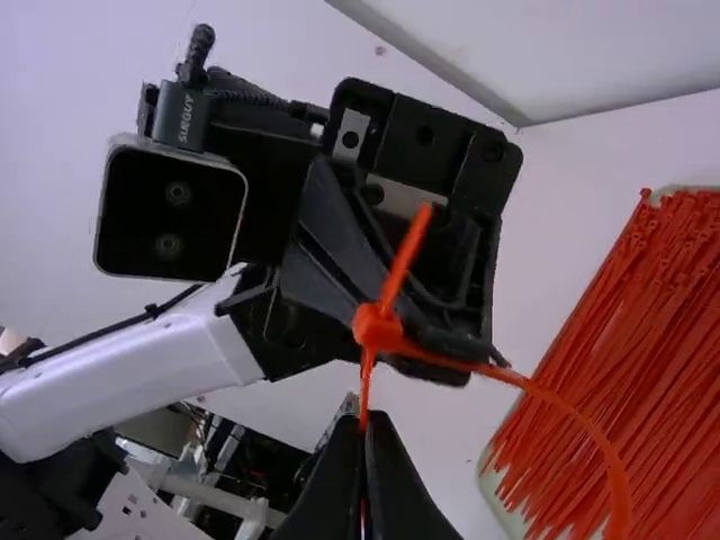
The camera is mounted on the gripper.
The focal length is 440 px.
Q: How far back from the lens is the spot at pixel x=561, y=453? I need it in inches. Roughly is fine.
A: 16 inches
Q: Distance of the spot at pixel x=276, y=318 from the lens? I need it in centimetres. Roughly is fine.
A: 16 centimetres
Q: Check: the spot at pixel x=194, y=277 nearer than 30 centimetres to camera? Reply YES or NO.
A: YES
